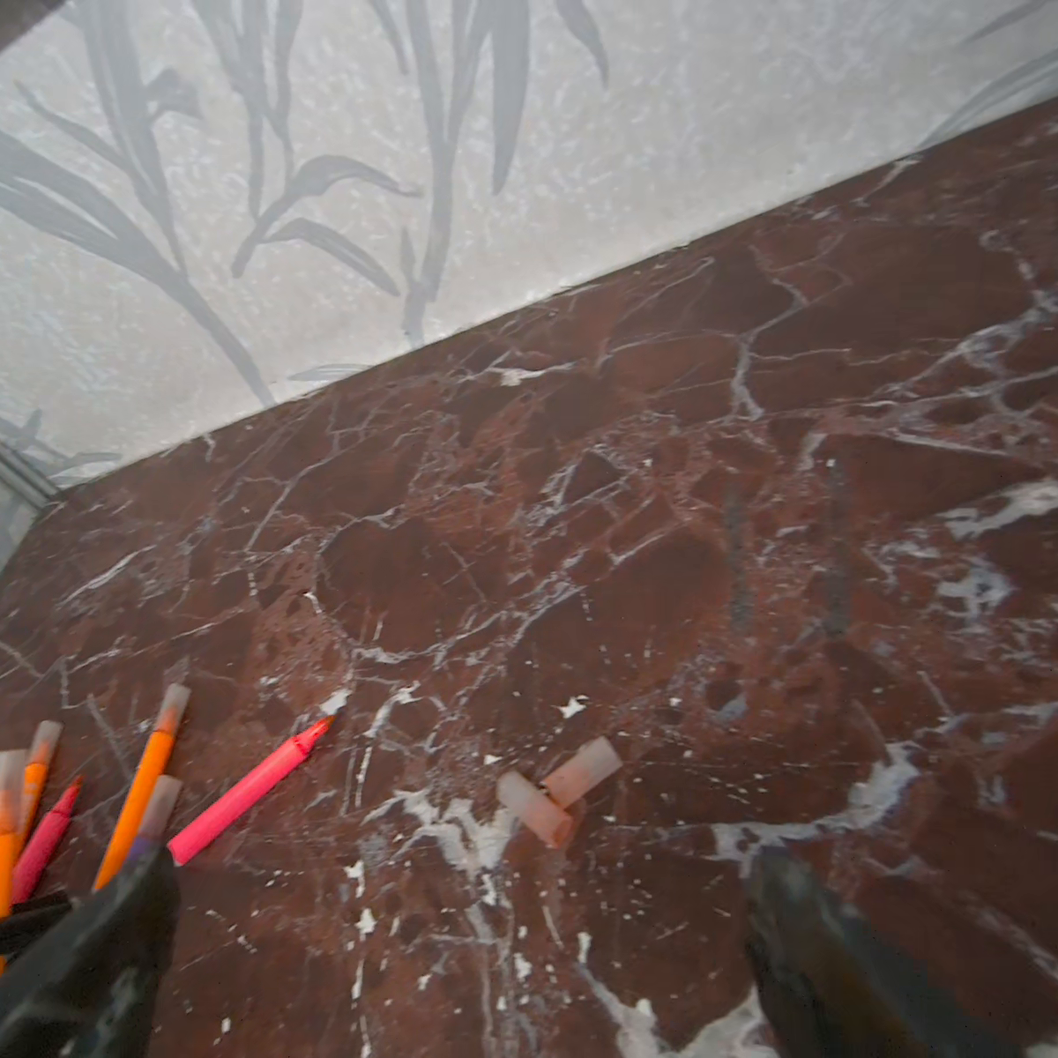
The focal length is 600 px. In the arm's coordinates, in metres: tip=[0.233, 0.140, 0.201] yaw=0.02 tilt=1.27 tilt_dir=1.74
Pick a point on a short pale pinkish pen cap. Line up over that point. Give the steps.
Short pale pinkish pen cap: at (596, 758)
Where the gripper would land: (676, 1025)
Offset right in the picture ~ -0.010 m
Offset up in the picture ~ 0.094 m
Picture right, in the arm's axes = (cos(yaw), sin(yaw)) = (cos(0.02), sin(0.02)) = (1.000, 0.020)
Picture up, in the arm's axes = (-sin(yaw), cos(yaw)) = (-0.020, 1.000)
Move = offset right * picture right + offset up * picture up = -0.010 * (1.000, 0.020) + 0.094 * (-0.020, 1.000) = (-0.012, 0.094) m
Goal = tip + move = (0.233, 0.140) + (-0.012, 0.094) = (0.221, 0.234) m
Length of the move = sqrt((-0.012)**2 + 0.094**2) = 0.095 m
Lined up before the move (within 0.02 m)? 0.095 >= 0.02, so no
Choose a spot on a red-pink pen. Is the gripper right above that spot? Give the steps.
Red-pink pen: at (243, 795)
Where the gripper would land: (676, 1025)
Offset right in the picture ~ -0.222 m
Offset up in the picture ~ 0.114 m
Picture right, in the arm's axes = (cos(yaw), sin(yaw)) = (cos(0.02), sin(0.02)) = (1.000, 0.020)
Picture up, in the arm's axes = (-sin(yaw), cos(yaw)) = (-0.020, 1.000)
Move = offset right * picture right + offset up * picture up = -0.222 * (1.000, 0.020) + 0.114 * (-0.020, 1.000) = (-0.224, 0.110) m
Goal = tip + move = (0.233, 0.140) + (-0.224, 0.110) = (0.009, 0.250) m
Length of the move = sqrt((-0.224)**2 + 0.110**2) = 0.250 m
Lined up (within 0.02 m)? 0.250 >= 0.02, so no
